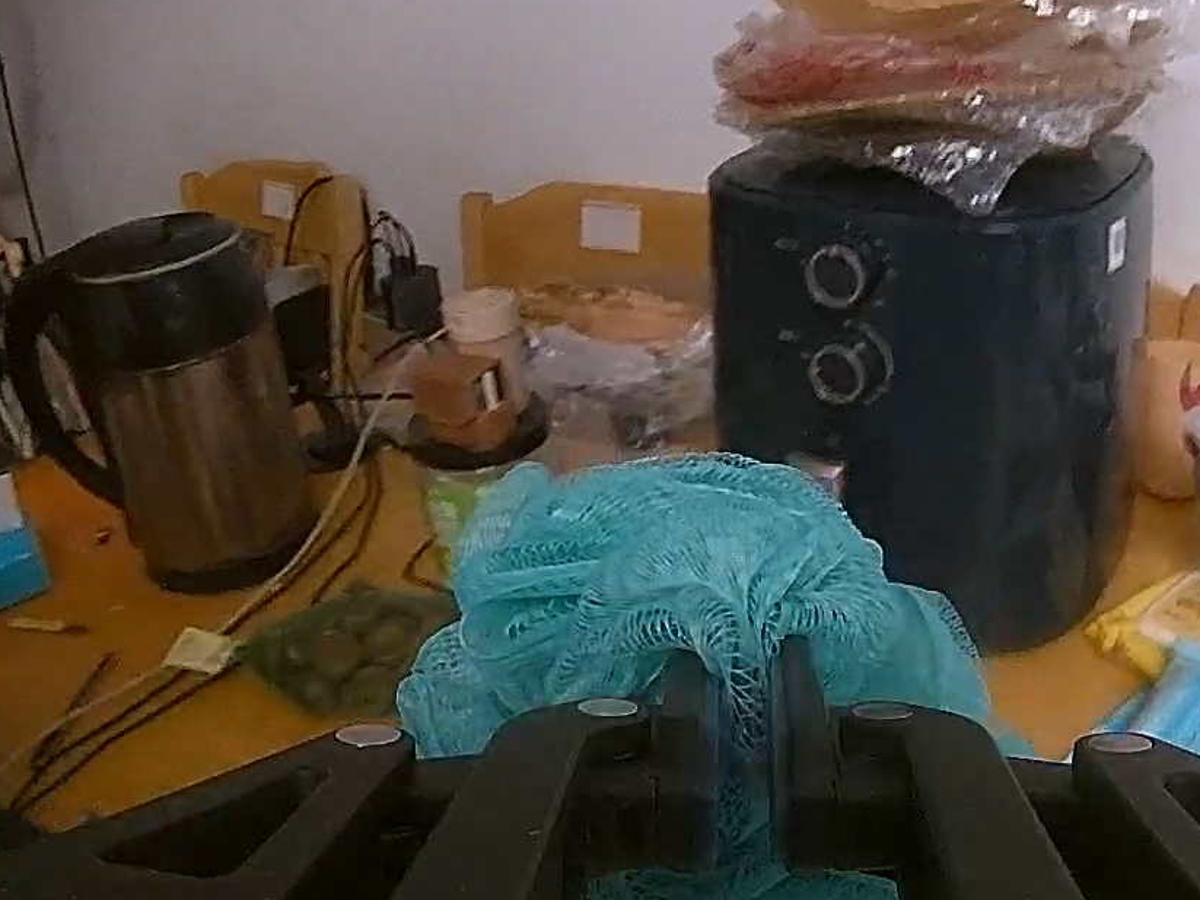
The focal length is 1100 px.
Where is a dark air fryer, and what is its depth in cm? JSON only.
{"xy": [895, 337], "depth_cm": 57.0}
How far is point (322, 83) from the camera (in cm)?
134.4
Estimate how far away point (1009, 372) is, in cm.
56.4
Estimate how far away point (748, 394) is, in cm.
64.4
